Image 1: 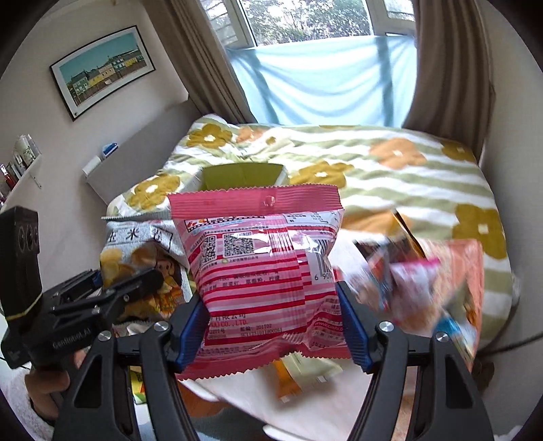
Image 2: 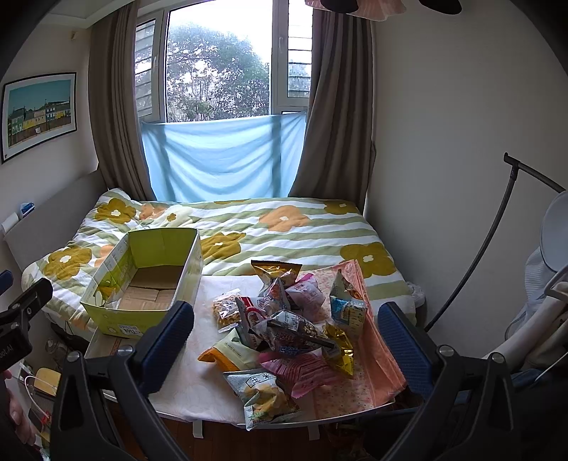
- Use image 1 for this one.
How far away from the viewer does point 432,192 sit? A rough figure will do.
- Around 24 inches
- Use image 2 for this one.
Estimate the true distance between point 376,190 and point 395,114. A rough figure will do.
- Around 22 inches
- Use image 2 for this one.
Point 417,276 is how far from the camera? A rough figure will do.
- Around 37 inches
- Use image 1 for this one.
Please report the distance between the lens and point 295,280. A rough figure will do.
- Around 4 inches
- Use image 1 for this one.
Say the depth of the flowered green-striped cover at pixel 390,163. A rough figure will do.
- Around 30 inches
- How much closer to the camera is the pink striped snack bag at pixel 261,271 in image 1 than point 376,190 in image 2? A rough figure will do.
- 52 inches
